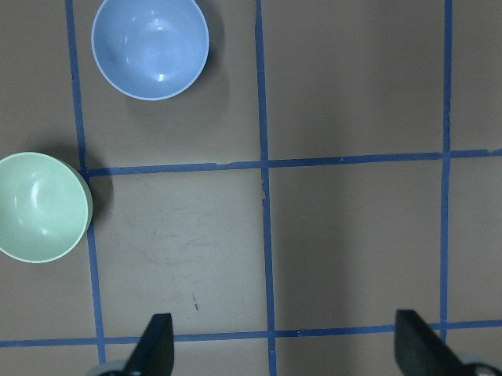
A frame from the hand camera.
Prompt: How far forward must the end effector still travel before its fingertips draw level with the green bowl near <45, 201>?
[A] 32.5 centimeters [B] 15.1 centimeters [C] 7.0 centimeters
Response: A

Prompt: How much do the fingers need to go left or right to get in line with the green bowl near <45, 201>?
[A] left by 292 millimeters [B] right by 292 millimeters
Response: A

